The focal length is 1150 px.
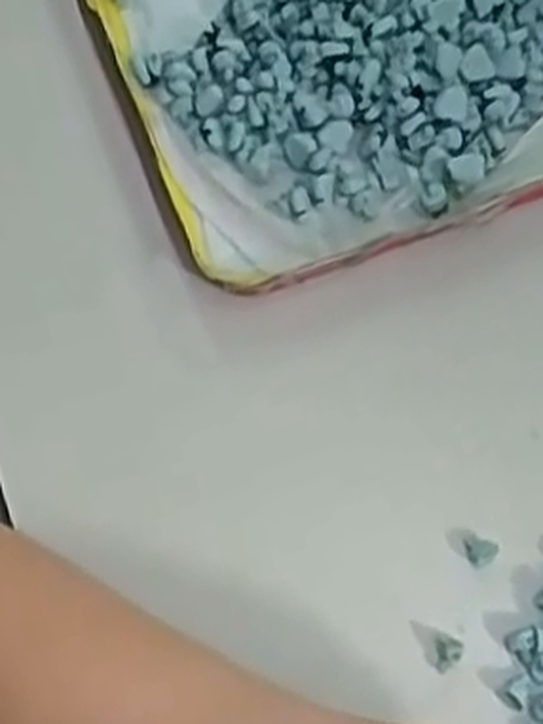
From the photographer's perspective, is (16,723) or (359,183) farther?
(359,183)

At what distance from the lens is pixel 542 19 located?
40.5 cm

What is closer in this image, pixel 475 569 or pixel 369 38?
pixel 475 569

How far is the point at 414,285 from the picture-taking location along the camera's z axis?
37.2 centimetres

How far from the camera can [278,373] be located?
36.5 centimetres

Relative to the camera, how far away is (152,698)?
0.894ft

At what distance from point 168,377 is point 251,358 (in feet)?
0.089

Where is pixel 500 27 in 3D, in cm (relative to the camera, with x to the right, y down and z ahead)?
(8.1, -11.8, 40.1)

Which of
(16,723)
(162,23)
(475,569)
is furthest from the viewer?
(162,23)

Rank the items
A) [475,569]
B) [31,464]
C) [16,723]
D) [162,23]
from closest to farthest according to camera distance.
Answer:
[16,723] → [475,569] → [31,464] → [162,23]

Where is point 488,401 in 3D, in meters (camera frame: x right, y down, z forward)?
(0.068, 0.013, 0.357)

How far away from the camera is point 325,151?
0.390 meters

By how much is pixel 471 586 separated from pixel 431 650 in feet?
0.072

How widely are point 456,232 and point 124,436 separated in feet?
0.413

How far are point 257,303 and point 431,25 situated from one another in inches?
4.56

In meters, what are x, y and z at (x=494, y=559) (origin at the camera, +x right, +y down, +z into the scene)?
(0.066, 0.058, 0.334)

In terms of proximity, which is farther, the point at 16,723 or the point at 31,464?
the point at 31,464

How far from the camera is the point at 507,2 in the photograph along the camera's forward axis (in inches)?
16.00

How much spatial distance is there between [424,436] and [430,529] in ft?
0.099

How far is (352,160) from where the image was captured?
38.8 centimetres

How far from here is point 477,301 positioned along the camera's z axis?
37.0 cm

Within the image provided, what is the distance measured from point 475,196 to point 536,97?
1.85 inches

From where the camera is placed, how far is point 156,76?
40.9 centimetres
